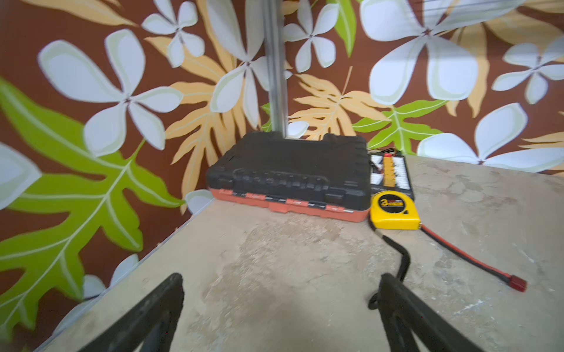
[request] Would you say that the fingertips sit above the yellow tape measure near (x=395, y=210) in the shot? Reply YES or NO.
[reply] NO.
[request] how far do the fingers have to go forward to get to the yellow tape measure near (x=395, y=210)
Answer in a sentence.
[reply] The fingertips would draw even with the yellow tape measure near (x=395, y=210) after a forward move of 6.2 in.
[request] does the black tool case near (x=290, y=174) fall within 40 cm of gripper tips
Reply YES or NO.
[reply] YES.
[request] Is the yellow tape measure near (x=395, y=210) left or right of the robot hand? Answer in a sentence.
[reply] Relative to my fingers, the yellow tape measure near (x=395, y=210) is on my right.
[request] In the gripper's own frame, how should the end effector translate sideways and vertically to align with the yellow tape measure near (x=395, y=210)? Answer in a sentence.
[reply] To line the gripper up with the yellow tape measure near (x=395, y=210) in its own frame, it should move 6.3 in to the right and 3.0 in down.
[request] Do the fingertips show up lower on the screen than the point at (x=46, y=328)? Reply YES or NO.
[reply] NO.
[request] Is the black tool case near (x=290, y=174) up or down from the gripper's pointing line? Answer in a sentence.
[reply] For pointing at the black tool case near (x=290, y=174), the required vertical shift in the gripper's own frame is down.
